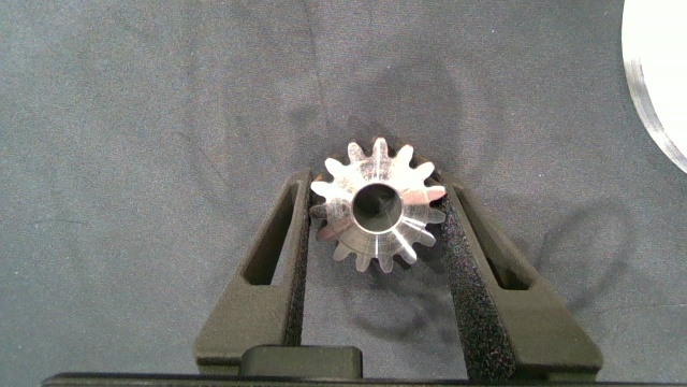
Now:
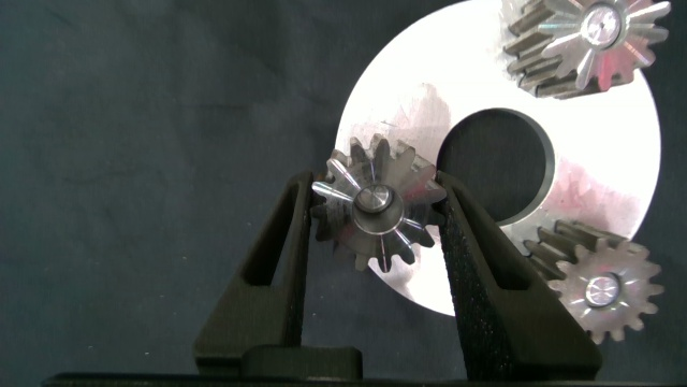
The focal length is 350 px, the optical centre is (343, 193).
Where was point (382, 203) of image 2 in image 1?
moved
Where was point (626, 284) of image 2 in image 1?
out of view
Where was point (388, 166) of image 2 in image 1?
moved
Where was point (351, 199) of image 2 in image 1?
moved
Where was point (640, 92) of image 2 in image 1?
out of view
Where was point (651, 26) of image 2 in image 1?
out of view
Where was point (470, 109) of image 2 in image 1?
out of view
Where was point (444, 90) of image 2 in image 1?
out of view
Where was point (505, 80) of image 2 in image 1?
out of view
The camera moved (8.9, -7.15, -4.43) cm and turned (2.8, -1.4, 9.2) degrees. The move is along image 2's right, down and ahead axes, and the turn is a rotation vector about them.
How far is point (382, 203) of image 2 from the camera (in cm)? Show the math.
In image 1: it moved, so can't triangulate
Estimated depth ≈ 11.1 cm
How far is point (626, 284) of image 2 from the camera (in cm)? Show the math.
In image 1: out of view, so can't triangulate
Estimated depth ≈ 12.6 cm
